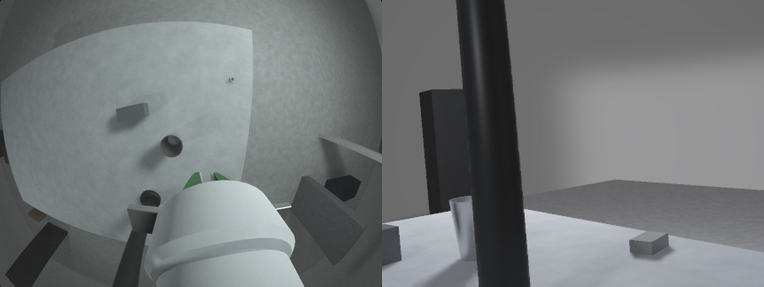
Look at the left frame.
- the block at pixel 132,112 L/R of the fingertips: left
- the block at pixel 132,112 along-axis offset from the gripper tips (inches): 12.9
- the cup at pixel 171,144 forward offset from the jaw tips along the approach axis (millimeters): 378
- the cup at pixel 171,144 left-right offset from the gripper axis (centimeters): left 8.2
